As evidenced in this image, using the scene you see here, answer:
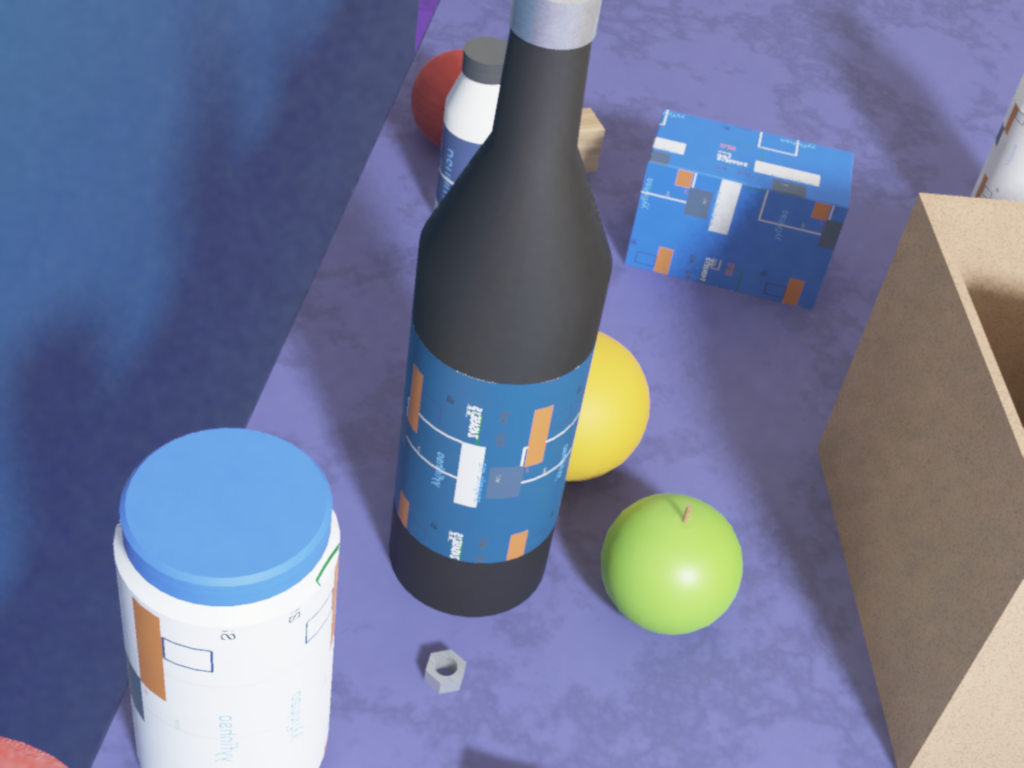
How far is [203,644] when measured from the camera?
0.473 meters

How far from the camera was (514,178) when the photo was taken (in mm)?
501

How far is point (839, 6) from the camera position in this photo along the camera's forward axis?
1123mm

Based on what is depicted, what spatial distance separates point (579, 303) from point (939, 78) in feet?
2.113

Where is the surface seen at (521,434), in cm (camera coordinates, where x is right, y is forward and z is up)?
(0.4, 56.4, -2.0)

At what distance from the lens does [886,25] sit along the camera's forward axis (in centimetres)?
111.0

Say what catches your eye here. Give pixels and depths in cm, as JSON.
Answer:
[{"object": "jar", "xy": [228, 602], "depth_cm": 46.3}, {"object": "box", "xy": [740, 209], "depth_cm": 80.3}]

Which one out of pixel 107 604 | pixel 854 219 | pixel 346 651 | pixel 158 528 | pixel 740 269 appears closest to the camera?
pixel 158 528

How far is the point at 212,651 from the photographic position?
0.476 m

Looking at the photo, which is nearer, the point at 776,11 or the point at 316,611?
the point at 316,611

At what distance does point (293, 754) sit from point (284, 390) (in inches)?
9.53

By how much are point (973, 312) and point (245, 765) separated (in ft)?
1.125

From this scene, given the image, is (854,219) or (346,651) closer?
(346,651)

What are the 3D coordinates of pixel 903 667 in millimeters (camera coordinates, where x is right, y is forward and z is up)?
(173, 617, -125)

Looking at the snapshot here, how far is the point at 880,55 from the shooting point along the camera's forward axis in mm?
1074

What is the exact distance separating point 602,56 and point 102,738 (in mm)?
632

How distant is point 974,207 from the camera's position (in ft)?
2.096

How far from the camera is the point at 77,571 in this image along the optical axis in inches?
38.72
